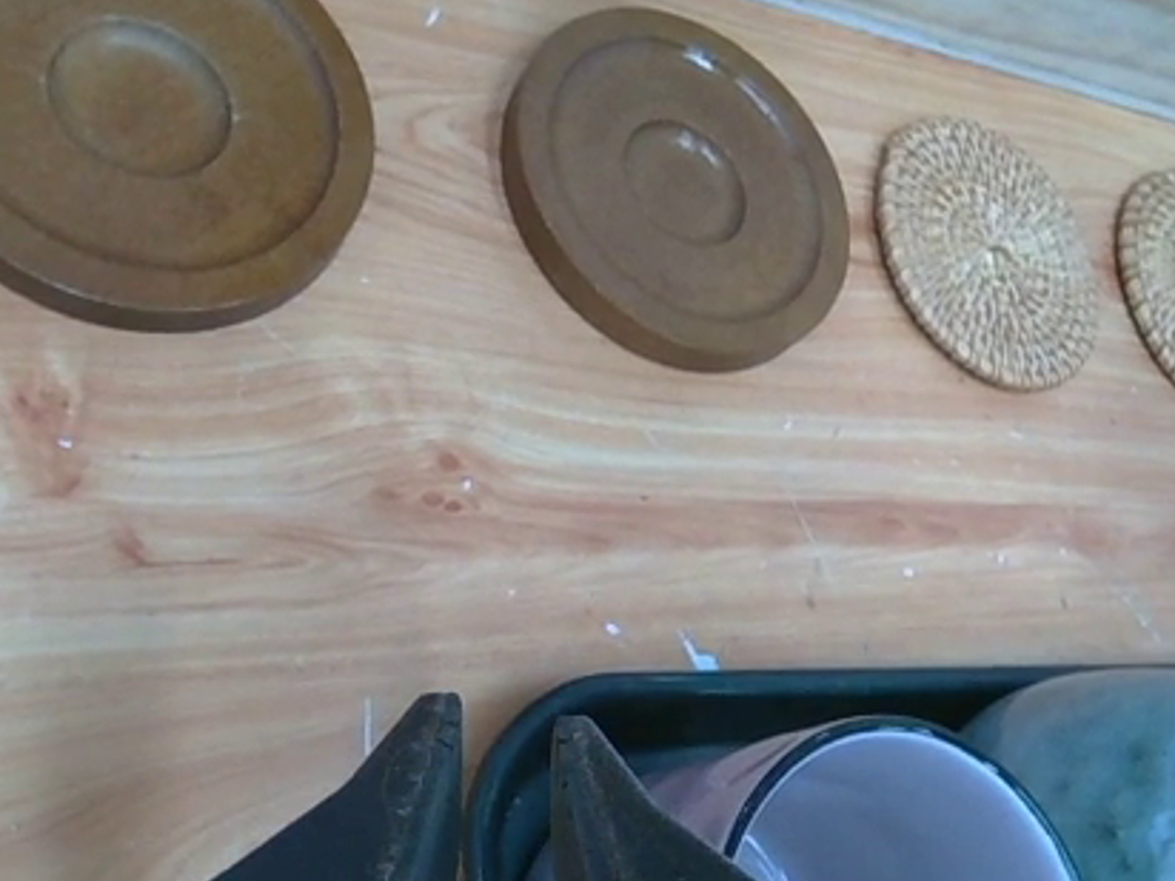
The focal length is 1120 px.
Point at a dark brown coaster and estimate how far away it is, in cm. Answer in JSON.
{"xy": [126, 112], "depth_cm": 25.2}
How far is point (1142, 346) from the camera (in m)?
0.402
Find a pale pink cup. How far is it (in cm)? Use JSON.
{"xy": [868, 819], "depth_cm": 22.3}
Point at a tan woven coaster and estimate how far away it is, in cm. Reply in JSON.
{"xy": [988, 258], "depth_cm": 36.7}
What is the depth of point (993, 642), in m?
0.335
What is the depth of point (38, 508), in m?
0.229
